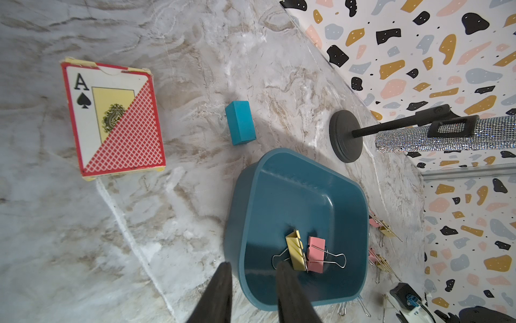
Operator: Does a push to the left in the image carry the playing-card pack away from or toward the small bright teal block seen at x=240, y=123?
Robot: away from
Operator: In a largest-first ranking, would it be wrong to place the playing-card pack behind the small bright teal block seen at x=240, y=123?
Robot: yes
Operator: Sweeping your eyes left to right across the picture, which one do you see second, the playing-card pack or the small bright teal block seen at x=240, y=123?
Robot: the small bright teal block
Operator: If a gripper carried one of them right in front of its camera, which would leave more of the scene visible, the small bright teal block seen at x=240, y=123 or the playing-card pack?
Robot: the small bright teal block
